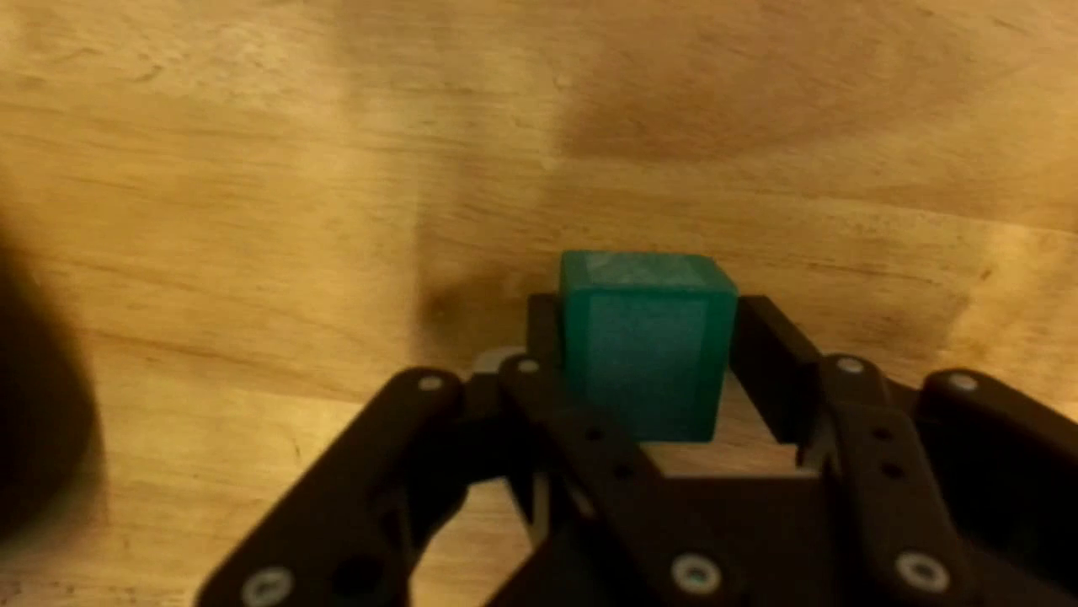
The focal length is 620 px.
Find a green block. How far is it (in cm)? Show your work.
Location: (649, 302)
Edge pixels: (564, 344), (728, 349)
Size in pixels = √((728 − 564)² + (349 − 344)²) = 164 px
Actual size ≈ 3.4 cm
Distance from the camera = focal length × actual size / size in pixels = 620 × 3.4 / 164 = 12.9 cm
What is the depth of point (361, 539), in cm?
7.8
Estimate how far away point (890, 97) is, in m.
0.14
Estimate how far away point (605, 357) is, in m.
0.13
